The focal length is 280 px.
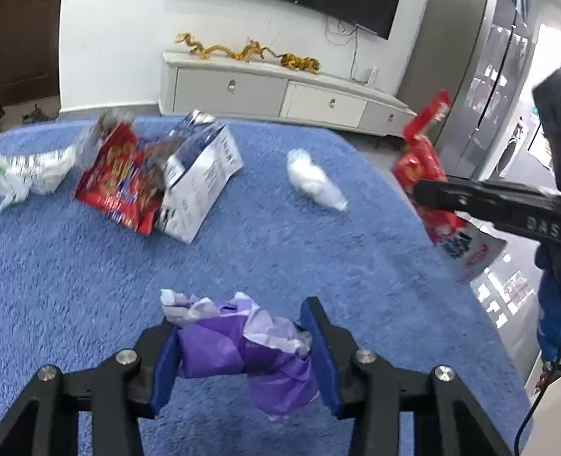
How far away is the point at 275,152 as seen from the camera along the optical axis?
384 millimetres

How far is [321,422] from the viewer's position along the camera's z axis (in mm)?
144

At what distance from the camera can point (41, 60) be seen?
1154mm

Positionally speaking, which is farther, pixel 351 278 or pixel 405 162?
pixel 351 278

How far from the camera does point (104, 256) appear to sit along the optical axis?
185 millimetres

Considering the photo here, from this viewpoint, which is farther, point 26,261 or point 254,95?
point 254,95

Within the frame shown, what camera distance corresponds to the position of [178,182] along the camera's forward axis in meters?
0.207

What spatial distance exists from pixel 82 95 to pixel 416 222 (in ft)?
5.425

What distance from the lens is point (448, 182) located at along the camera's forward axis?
0.153 m

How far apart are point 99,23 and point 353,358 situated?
164.2 cm

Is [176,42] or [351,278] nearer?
[351,278]

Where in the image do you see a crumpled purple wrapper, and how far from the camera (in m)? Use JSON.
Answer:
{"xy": [223, 347], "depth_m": 0.094}

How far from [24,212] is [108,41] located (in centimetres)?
140.7

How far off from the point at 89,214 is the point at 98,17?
1.446 meters

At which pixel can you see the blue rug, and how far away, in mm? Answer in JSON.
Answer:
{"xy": [23, 288], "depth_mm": 136}

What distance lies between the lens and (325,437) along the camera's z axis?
13.6 centimetres

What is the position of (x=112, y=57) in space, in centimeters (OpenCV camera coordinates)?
(-85.5, -91.5, 107.5)

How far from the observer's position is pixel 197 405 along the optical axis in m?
0.132

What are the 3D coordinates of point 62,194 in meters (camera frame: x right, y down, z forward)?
(-0.214, -0.035, 0.215)
